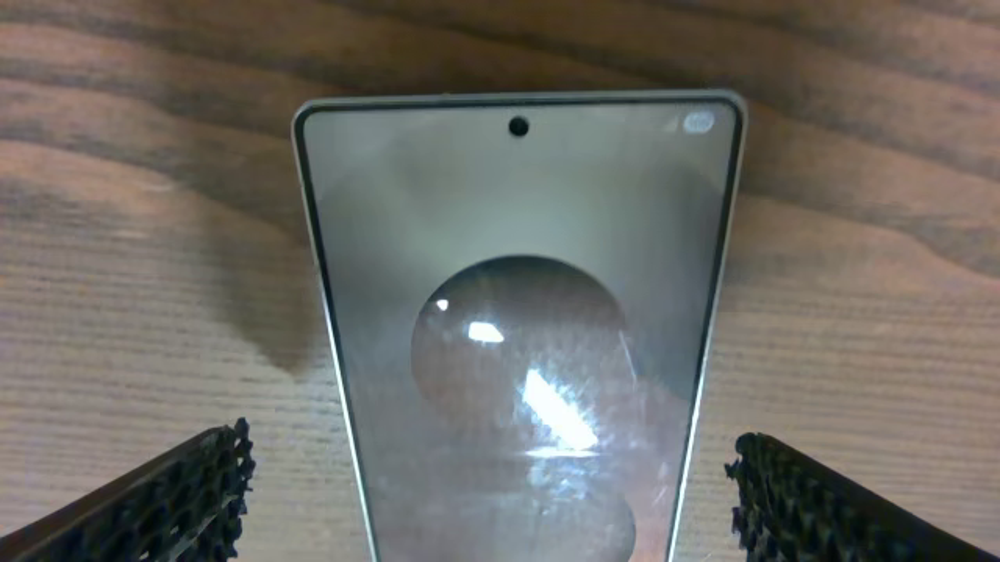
What is the projected distance from the fingertips to the phone at x=519, y=213 along the approach direction? Round it.
0.03 m

left/right + up/down from the gripper axis to the phone at x=519, y=213
Round it.
right: 0.00 m and up: 0.04 m

